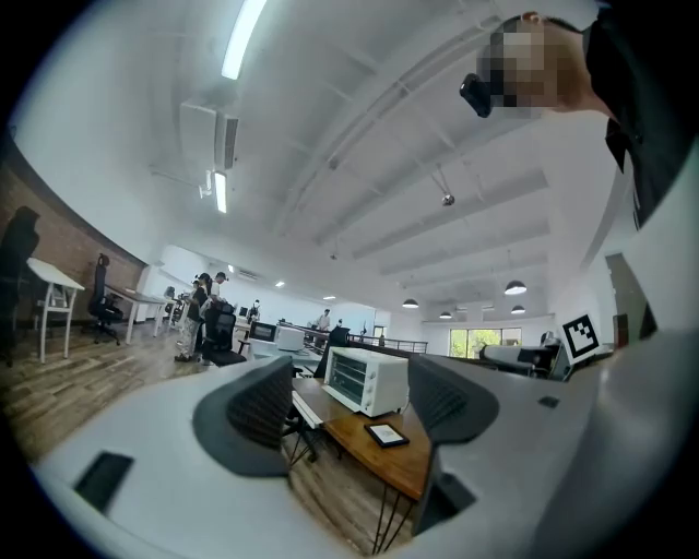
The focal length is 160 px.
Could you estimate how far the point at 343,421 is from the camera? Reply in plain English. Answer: The point at 343,421 is at a depth of 1.8 feet.
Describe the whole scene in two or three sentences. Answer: Two dark gripper fingers frame a wooden table holding a white countertop oven and a small dark-edged card or tablet. Behind it is an open room with a wood-look floor, desks, office chairs and several people standing around. The high white ceiling has exposed beams, strip lights and hanging lamps, and a person with a blurred face leans in at the upper right.
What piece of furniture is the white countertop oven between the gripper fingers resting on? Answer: It is resting on a wooden table.
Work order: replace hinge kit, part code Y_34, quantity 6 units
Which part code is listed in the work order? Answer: Y_34
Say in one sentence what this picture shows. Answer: A fisheye view from a gripper shows a white toaster oven on a wooden table in a large, bright workspace with people in the background.
